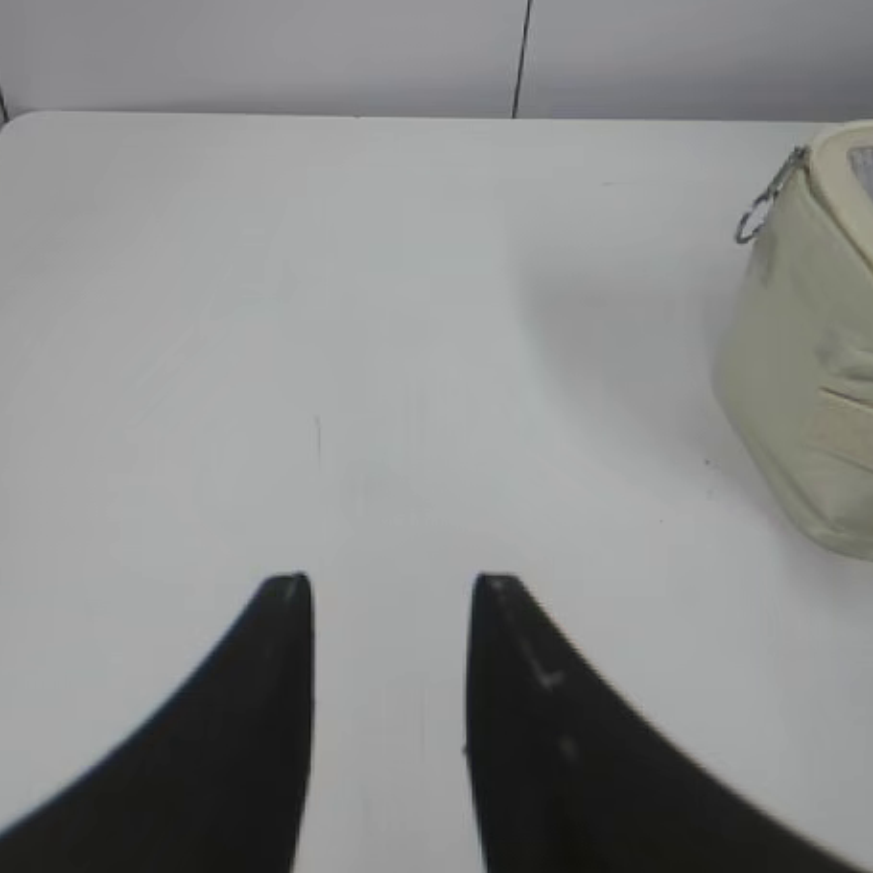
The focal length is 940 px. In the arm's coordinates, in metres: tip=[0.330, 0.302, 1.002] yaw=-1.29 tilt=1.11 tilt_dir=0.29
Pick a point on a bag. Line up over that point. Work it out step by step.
Bag: pixel (860, 375)
Where the gripper would land: below the picture
Offset right in the picture ≈ 0.183 m
Offset up in the picture ≈ 0.195 m
Picture right, in the arm's axes = (cos(yaw), sin(yaw)) = (cos(-1.29), sin(-1.29)) = (0.277, -0.961)
Picture up, in the arm's axes = (-sin(yaw), cos(yaw)) = (0.961, 0.277)
Move = offset right × picture right + offset up × picture up = 0.183 × (0.277, -0.961) + 0.195 × (0.961, 0.277) = (0.238, -0.122) m
Goal = tip + move = (0.330, 0.302) + (0.238, -0.122) = (0.568, 0.180) m
Distance to move = √(0.238² + (-0.122)²) = 0.267 m
Lined up before moving (within 0.02 m)? 0.267 ≥ 0.02, so no
